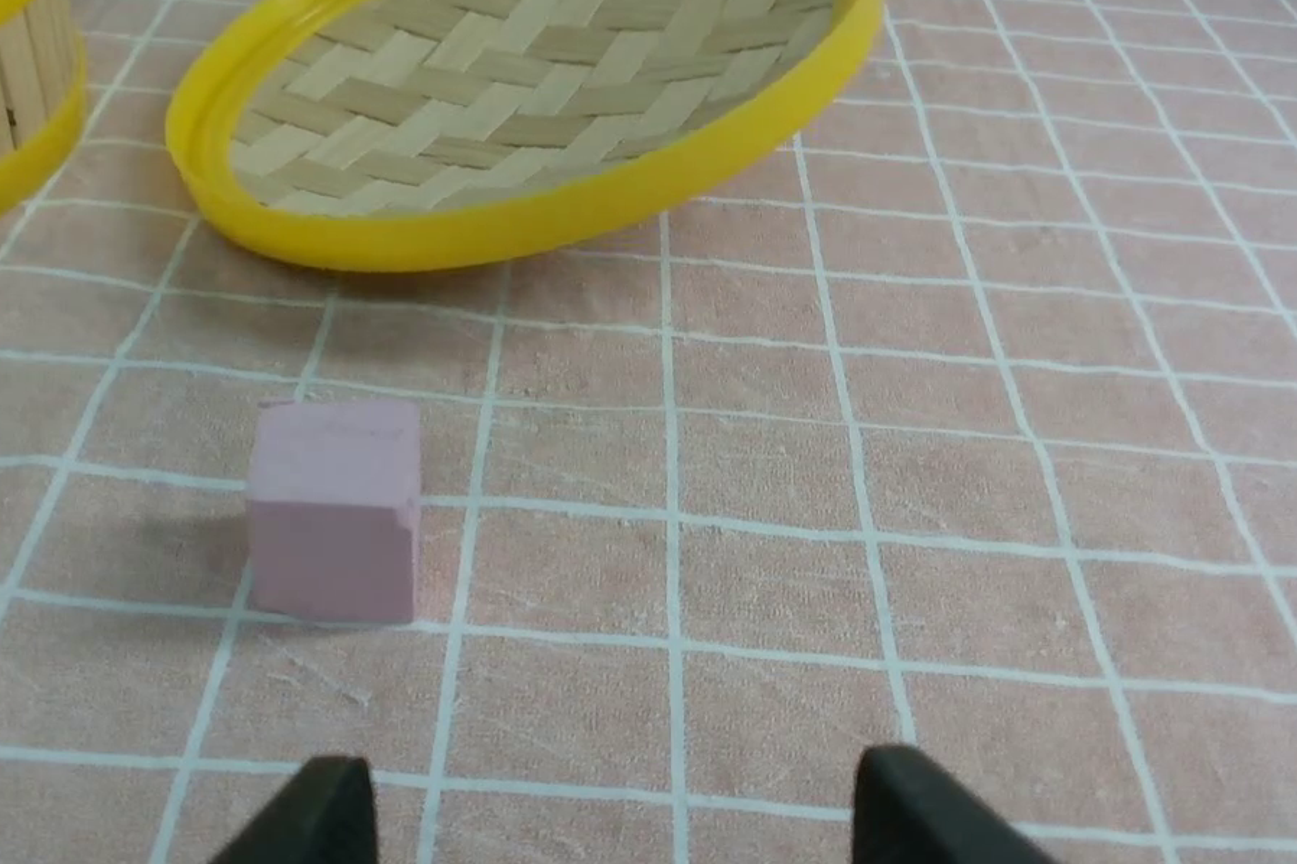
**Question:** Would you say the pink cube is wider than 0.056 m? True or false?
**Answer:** False.

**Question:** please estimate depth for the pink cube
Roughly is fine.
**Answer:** 0.28 m.

